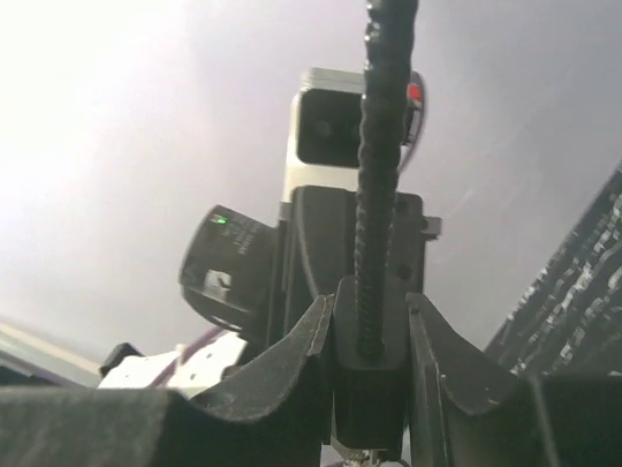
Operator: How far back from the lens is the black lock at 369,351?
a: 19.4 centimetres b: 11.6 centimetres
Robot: b: 11.6 centimetres
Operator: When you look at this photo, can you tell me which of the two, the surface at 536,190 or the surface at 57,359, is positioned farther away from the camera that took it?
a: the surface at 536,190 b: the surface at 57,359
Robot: b: the surface at 57,359
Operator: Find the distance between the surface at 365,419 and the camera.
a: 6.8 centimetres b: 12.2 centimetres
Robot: b: 12.2 centimetres
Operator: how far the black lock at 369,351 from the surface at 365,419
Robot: 2.0 centimetres
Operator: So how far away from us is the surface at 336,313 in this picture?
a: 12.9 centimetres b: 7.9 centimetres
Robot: a: 12.9 centimetres
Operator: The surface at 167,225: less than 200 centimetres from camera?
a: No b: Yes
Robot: b: Yes
